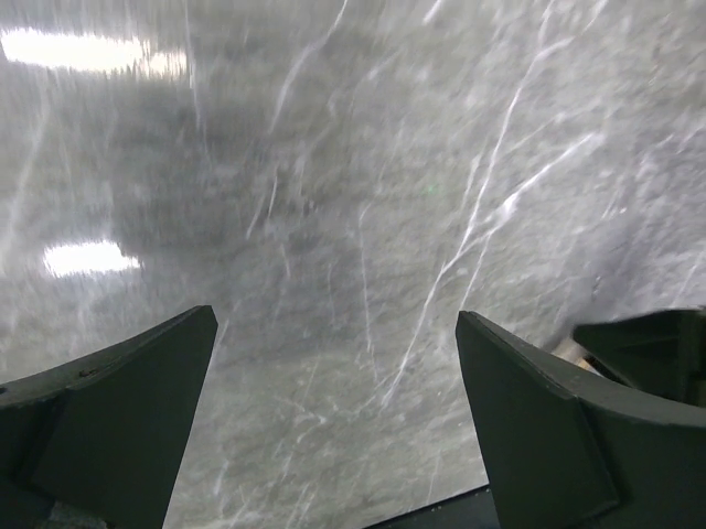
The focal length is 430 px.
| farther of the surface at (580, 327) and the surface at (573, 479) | surface at (580, 327) |
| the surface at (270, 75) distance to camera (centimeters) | 21 |
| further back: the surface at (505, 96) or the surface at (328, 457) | surface at (328, 457) |
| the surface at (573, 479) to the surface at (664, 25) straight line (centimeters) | 36 |
